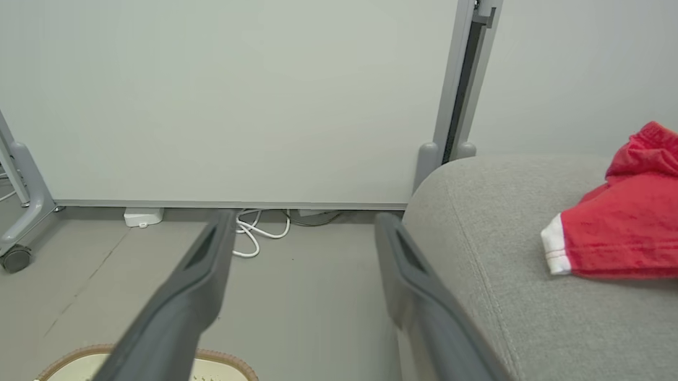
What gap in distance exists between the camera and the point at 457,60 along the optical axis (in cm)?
67.9

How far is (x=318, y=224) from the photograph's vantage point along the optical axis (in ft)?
2.944

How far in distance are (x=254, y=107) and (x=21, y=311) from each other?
24.74 inches

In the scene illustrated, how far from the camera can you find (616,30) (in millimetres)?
647

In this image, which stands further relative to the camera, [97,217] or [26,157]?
[97,217]

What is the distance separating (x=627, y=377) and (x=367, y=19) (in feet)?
1.984

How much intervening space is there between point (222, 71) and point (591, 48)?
0.682 m

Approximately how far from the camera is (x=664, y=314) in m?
0.249

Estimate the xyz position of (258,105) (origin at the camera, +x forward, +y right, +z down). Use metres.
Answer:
(0.715, -0.167, -0.173)

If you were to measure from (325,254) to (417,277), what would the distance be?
2.420 feet

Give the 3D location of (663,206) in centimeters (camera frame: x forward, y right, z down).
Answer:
(26.4, 23.5, 1.2)

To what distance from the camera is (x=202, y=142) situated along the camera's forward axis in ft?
2.471

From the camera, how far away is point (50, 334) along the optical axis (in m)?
0.589

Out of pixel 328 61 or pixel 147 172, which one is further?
pixel 147 172

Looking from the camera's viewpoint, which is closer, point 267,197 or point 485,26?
point 485,26

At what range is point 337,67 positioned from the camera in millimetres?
680

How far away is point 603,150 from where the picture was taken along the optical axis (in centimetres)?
77.7

